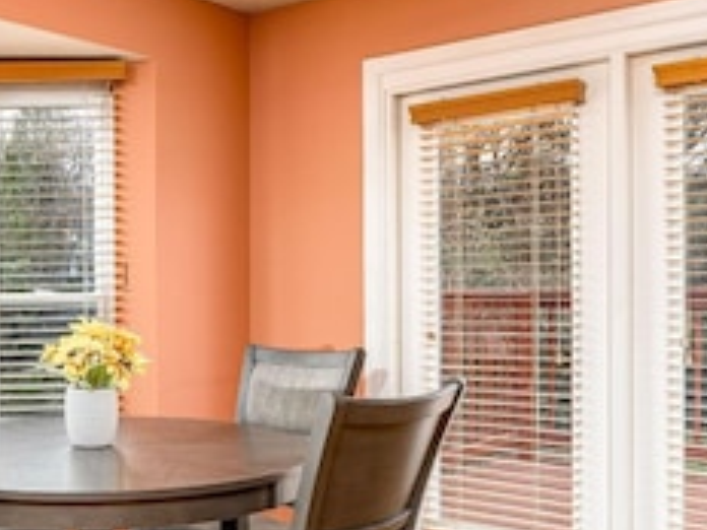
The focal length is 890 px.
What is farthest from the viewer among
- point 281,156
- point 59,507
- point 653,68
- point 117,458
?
point 281,156

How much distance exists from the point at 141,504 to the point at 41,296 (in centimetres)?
210

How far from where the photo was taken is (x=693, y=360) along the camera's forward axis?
341 cm

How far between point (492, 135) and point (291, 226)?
3.19 ft

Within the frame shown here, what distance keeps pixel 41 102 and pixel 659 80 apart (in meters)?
2.36

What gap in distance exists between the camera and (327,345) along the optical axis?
13.3 ft

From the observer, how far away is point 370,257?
3.93 m

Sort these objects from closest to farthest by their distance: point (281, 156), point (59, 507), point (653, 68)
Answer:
point (59, 507) < point (653, 68) < point (281, 156)

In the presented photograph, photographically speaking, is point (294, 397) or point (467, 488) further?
point (467, 488)

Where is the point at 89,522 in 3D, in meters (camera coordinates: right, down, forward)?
(-0.53, 0.52, 1.70)

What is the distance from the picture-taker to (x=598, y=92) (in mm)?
3579

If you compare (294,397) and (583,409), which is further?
(583,409)

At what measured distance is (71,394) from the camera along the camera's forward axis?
226cm

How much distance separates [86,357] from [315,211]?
6.41ft

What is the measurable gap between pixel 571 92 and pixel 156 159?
162 cm

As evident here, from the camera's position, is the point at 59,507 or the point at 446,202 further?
the point at 446,202

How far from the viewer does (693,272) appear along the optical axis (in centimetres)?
342

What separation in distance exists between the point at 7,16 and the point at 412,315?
2030 millimetres

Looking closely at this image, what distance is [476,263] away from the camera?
12.5 feet

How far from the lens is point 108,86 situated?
375 centimetres

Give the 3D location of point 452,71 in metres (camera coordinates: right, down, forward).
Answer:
(0.36, -0.77, 3.81)

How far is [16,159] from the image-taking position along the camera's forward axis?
143 inches

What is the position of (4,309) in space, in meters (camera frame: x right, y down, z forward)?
(-1.48, 0.18, 3.57)
